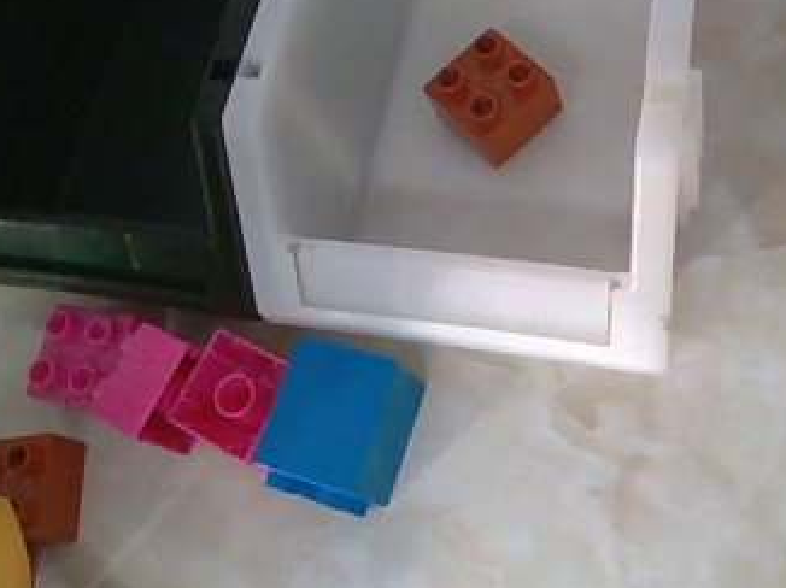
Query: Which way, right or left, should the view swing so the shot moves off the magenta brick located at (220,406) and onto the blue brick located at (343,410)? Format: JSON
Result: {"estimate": "right"}
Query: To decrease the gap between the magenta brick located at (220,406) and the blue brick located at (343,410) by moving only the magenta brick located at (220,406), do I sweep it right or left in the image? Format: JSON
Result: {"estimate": "right"}
